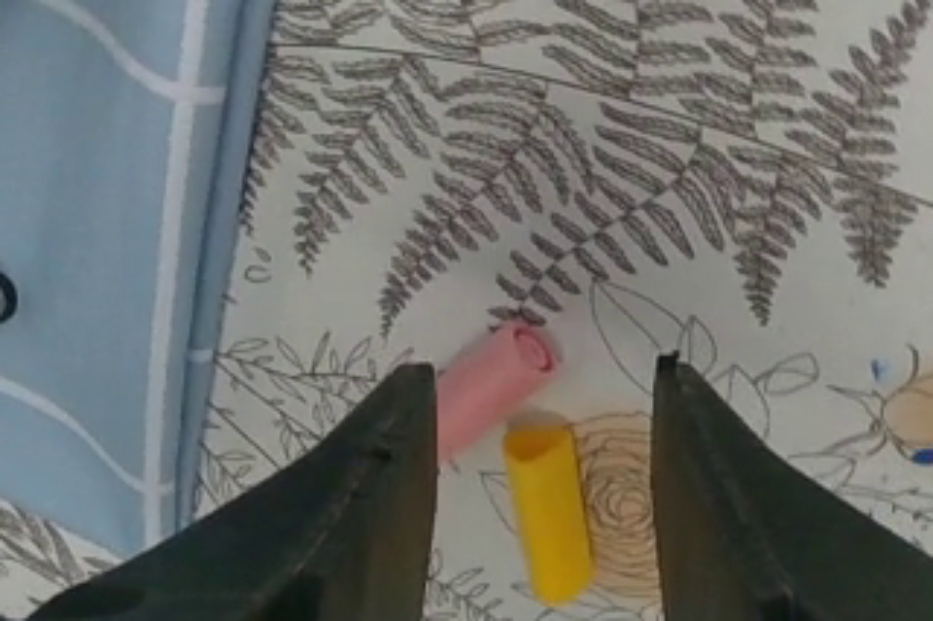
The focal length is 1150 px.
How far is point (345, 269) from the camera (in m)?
0.204
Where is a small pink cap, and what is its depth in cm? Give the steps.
Pixel: (511, 362)
Edge pixels: (459, 356), (510, 416)
Size in the image = √((510 - 459)² + (416 - 356)²) = 79 px
Actual size ≈ 1.4 cm
Distance = focal length × actual size / size in the image = 1150 × 1.4 / 79 = 20.4 cm
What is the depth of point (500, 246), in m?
0.194
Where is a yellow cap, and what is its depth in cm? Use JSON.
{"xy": [543, 453], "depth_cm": 19.8}
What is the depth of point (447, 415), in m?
0.202
